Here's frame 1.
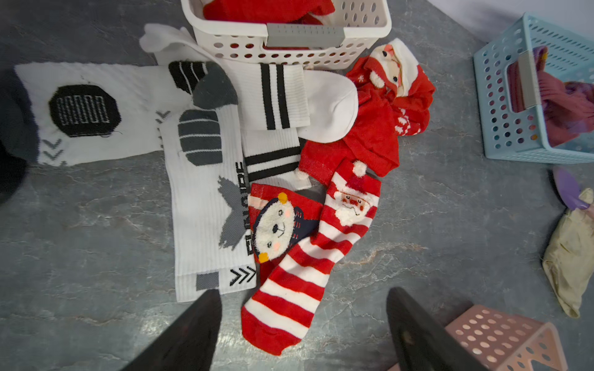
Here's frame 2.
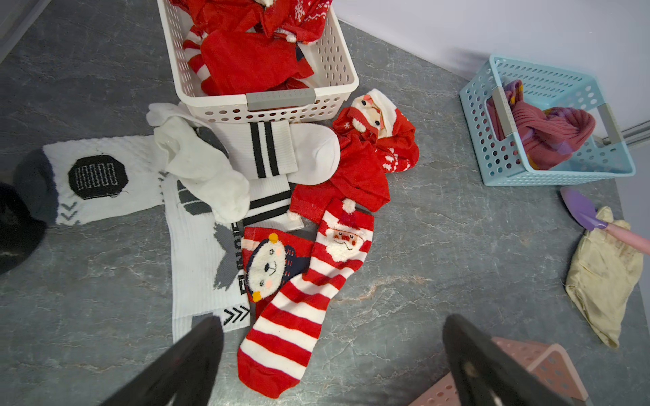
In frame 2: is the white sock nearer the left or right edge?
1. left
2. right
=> 1
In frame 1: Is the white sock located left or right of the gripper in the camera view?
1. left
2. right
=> 1
